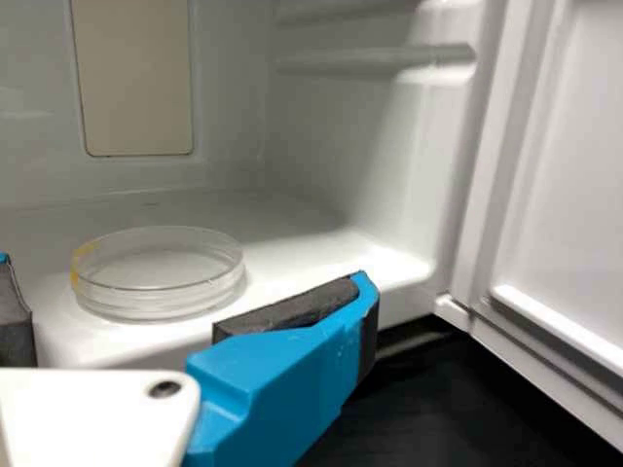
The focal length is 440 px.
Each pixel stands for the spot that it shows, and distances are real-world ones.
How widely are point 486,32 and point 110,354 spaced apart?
0.256 m

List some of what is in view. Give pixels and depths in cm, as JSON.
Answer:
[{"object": "petri dish", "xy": [157, 271], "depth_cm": 28.6}, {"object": "shelf ledges", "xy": [374, 58], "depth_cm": 33.1}]

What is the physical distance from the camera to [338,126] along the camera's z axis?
15.40 inches

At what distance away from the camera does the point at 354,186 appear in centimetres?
37.8

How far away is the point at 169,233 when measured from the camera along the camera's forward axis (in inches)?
12.42

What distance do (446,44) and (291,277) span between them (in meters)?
0.175

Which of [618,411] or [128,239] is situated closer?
[618,411]

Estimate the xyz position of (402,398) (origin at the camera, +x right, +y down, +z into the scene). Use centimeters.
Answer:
(6.2, 11.1, 29.1)

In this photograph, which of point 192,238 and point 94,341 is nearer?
point 94,341

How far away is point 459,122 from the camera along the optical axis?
26.6cm

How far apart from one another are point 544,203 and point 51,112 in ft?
1.360

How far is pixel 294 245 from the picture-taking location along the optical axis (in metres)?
0.355

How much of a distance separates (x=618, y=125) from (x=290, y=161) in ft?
1.084

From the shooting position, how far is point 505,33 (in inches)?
9.22

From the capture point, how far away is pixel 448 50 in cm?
26.5

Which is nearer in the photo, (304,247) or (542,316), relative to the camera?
(542,316)

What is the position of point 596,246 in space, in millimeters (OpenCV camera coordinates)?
(133, 8, 203)

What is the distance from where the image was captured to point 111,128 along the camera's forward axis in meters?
0.439
